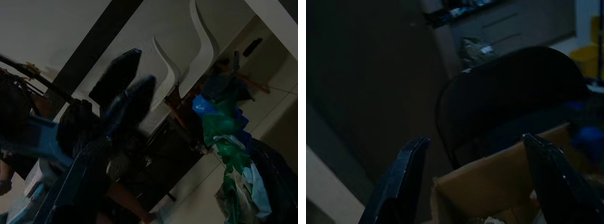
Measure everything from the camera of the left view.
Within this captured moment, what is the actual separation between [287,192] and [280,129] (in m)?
0.302

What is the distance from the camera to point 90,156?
0.284 ft

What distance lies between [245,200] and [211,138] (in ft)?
0.098

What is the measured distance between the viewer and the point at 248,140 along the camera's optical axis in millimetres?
88

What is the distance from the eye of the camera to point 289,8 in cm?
73.4

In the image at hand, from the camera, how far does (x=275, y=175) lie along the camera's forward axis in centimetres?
7.4

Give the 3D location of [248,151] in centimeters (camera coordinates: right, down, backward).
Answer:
(4.0, 1.6, -8.4)

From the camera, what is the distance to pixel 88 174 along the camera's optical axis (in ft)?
0.256

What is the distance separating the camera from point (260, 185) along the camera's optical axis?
7.8 centimetres

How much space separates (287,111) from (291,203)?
1.021 ft

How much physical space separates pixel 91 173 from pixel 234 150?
0.191 feet

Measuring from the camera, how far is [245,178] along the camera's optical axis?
0.085 meters

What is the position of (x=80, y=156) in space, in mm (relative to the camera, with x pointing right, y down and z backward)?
(-28, 18, -88)

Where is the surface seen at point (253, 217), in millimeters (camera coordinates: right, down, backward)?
(39, 39, -78)

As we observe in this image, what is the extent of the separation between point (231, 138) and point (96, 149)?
0.189 ft

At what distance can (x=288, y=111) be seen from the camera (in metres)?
0.324

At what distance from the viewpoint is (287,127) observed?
32.6 centimetres
